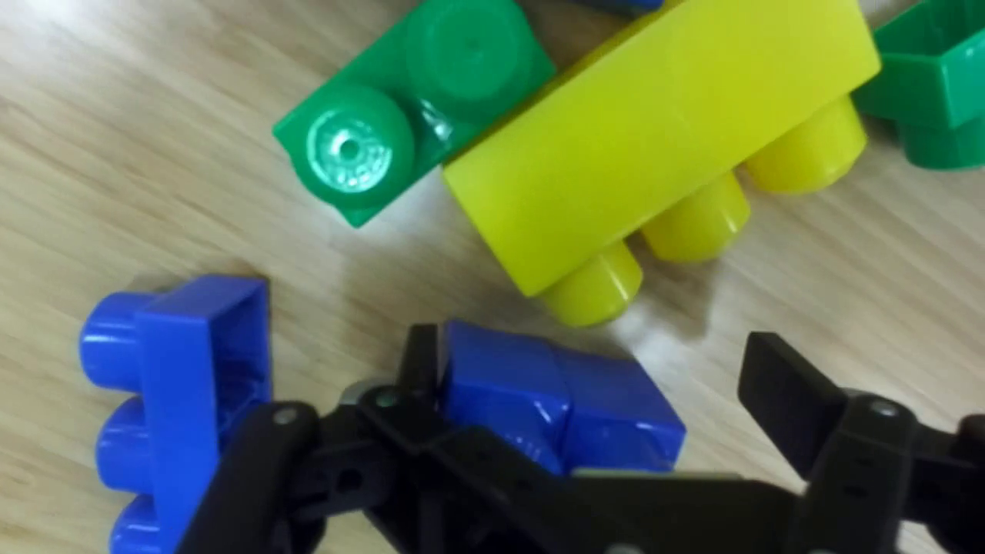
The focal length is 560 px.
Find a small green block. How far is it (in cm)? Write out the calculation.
Position in the image: (415, 108)
Endpoints: (371, 45), (457, 152)
Size in the image = sqrt((457 - 371)^2 + (152 - 45)^2) = 137 px
Real size: about 3.2 cm
Distance = focal length * real size / size in the image = 560 * 3.2 / 137 = 13.1 cm
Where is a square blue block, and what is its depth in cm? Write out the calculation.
Position in the image: (559, 395)
Endpoints: (444, 383), (570, 410)
Size in the image = sqrt((570 - 444)^2 + (410 - 383)^2) = 129 px
Real size: about 3.2 cm
Distance = focal length * real size / size in the image = 560 * 3.2 / 129 = 13.9 cm
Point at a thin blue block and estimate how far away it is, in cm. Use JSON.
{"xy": [181, 408], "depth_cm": 14.0}
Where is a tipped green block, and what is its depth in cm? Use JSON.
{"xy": [938, 84], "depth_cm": 12.8}
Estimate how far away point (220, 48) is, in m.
0.145
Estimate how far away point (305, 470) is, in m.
0.101
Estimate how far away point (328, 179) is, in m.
0.120
